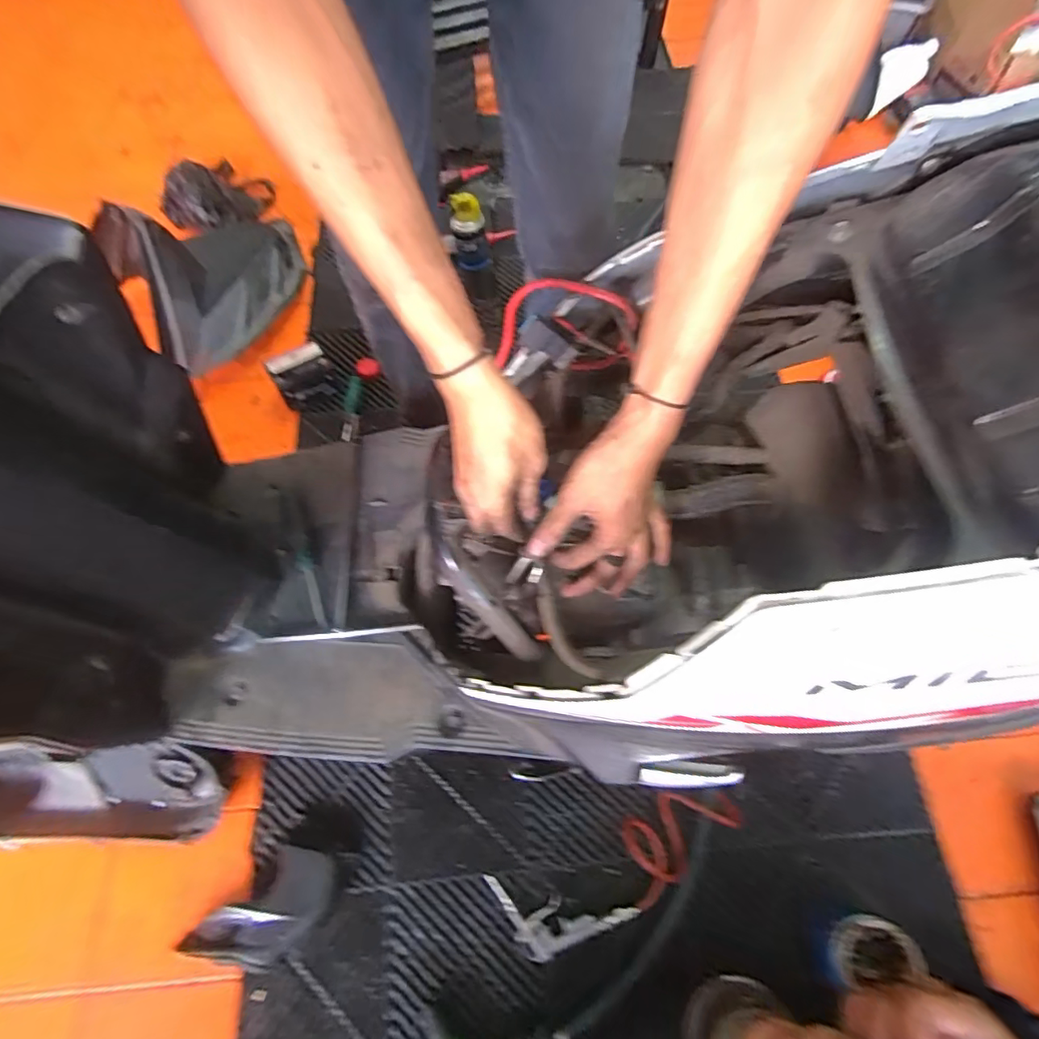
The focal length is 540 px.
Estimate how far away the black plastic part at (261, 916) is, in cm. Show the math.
Edge pixels: (217, 960), (331, 856)
Actual size ≈ 20.8 cm
Size in pixels = sqrt((331 - 217)^2 + (960 - 856)^2) = 154 px
Depth = focal length * actual size / size in pixels = 540 * 20.8 / 154 = 72.9 cm
